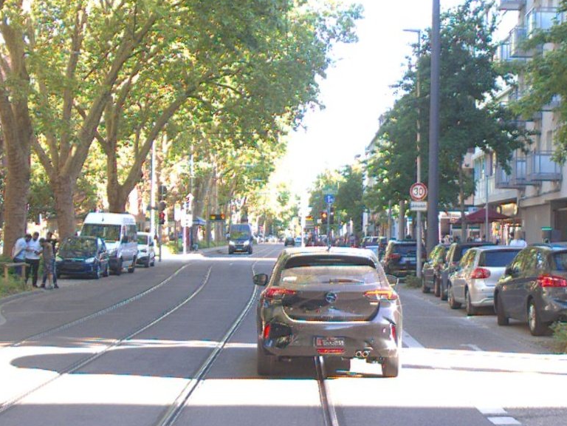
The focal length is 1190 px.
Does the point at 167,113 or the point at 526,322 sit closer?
the point at 526,322

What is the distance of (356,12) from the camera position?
69.2 meters

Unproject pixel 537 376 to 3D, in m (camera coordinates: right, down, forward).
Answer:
(3.01, 1.84, 13.96)

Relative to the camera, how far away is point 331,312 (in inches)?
514

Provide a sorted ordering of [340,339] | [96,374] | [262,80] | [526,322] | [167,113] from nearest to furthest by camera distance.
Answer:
[340,339]
[96,374]
[526,322]
[262,80]
[167,113]

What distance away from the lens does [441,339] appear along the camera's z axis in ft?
62.8

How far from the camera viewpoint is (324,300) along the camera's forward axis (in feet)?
43.1

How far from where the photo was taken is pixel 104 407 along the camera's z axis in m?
11.2

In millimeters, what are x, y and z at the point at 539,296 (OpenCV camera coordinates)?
(4506, 1391, 20772)

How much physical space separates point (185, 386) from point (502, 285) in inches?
475

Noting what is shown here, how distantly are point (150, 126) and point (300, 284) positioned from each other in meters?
65.5

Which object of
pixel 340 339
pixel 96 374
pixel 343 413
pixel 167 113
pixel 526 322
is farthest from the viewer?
pixel 167 113

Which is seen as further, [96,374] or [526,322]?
[526,322]

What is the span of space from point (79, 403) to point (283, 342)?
2492mm

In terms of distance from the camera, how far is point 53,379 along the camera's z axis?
44.4 ft

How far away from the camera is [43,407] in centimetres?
1114

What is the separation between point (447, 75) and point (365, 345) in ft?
99.0

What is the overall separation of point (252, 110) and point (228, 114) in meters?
5.06

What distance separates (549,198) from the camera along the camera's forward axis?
169 ft

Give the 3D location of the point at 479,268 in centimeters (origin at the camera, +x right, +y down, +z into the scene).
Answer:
(437, 119, 2632)

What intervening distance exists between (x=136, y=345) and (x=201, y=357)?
2.01 metres

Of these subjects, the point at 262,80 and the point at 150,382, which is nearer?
the point at 150,382

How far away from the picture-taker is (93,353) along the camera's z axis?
16774 mm
